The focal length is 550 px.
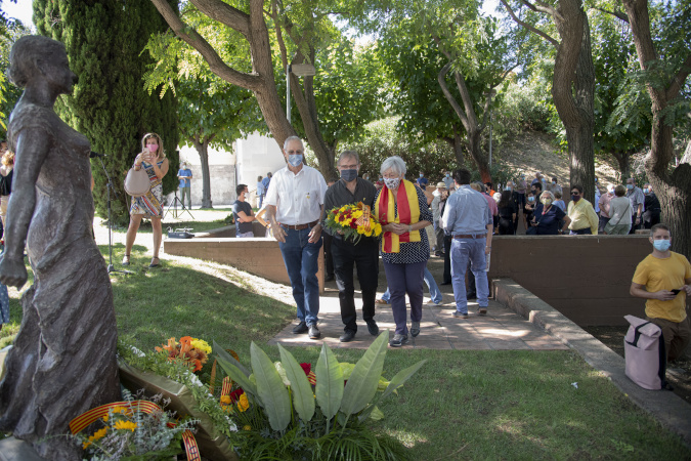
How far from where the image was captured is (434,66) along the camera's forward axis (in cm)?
2052

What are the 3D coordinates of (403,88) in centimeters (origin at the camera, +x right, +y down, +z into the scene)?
(228, -554, 2148)

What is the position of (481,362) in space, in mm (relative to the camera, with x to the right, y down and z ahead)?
(1255, 1212, 5066)

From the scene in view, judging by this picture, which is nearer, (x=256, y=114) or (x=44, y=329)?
(x=44, y=329)

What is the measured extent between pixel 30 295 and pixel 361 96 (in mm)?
17822

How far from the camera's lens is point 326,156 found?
12.2 metres

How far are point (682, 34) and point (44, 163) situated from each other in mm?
9823

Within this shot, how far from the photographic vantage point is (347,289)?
5.79m

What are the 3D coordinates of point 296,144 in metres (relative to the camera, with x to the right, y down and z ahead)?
(-0.53, -0.93, 5.97)

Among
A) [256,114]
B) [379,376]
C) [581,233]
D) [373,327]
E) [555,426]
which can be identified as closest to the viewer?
[379,376]

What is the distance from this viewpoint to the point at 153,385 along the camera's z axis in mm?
2848

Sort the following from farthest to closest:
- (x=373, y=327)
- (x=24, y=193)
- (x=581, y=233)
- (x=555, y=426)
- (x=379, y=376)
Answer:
(x=581, y=233) > (x=373, y=327) > (x=555, y=426) > (x=379, y=376) > (x=24, y=193)

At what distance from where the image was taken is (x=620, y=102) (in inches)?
382

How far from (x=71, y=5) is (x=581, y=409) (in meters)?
12.6

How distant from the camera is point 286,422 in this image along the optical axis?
10.2 feet

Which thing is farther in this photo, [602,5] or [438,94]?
[438,94]

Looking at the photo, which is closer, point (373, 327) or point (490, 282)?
point (373, 327)

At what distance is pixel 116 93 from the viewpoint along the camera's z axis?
40.9 feet

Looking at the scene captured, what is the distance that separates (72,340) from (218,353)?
0.97 m

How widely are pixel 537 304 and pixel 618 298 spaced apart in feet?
10.0

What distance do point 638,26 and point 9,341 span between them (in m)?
10.2

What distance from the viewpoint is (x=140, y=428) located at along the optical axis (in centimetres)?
264

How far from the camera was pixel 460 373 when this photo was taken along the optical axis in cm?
473
